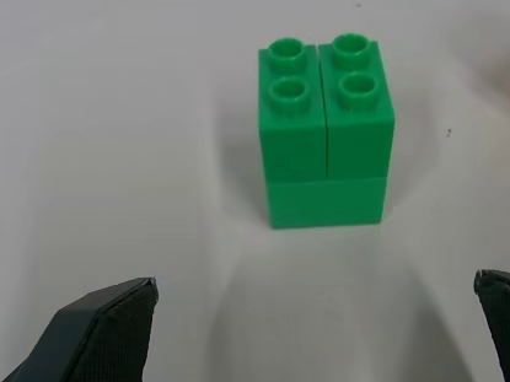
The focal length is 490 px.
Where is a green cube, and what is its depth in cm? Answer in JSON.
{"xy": [358, 105], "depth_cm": 11.0}
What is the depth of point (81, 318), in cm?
7.3
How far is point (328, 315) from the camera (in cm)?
12.3
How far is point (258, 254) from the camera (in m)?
0.135
